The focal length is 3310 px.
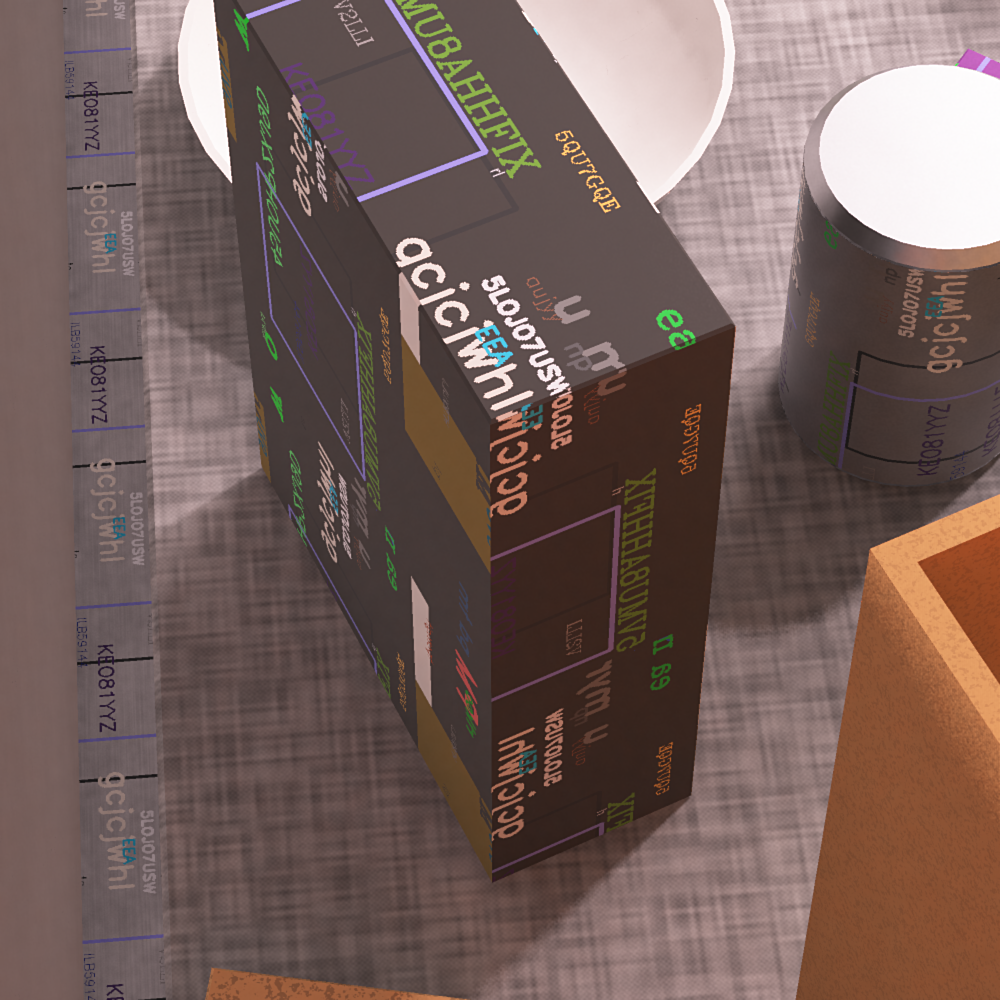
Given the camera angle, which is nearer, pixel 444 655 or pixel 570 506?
pixel 570 506

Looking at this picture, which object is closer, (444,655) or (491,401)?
(491,401)

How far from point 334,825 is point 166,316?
0.186m

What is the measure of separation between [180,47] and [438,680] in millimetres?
254

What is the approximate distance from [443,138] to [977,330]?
20.5 cm

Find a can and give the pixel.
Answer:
(898, 279)

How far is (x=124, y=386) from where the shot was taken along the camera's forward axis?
7.132 feet

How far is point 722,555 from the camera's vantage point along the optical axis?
0.963m

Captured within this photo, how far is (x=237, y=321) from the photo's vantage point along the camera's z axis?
1.012 meters

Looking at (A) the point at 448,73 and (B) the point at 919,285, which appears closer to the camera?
(A) the point at 448,73

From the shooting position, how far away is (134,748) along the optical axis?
6.620 feet

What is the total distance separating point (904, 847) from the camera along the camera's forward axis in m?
0.751

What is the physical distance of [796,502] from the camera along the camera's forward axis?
97.3 cm

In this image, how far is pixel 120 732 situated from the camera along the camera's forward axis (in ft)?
6.641

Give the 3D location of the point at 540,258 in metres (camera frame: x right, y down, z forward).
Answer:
(0.009, -0.055, 0.751)

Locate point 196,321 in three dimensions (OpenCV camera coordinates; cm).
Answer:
(-9.3, -5.5, 101.2)

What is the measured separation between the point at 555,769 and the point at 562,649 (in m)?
0.059

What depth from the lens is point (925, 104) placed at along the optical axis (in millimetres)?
916
